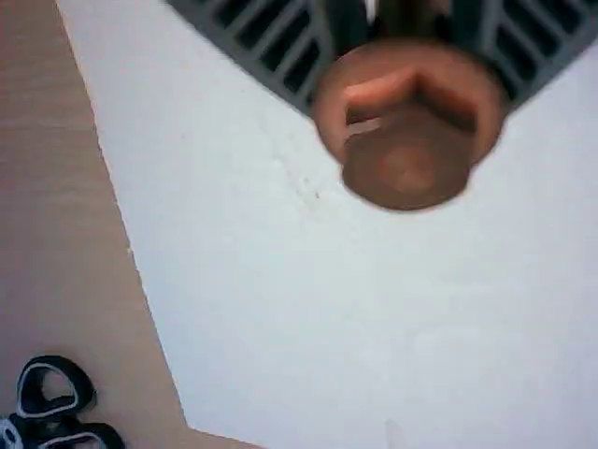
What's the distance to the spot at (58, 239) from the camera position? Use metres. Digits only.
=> 0.212
